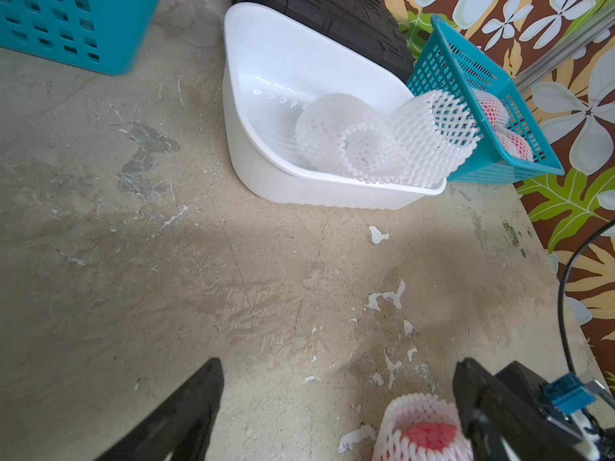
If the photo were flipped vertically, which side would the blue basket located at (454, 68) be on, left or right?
Right.
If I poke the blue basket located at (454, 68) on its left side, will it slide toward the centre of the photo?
No.
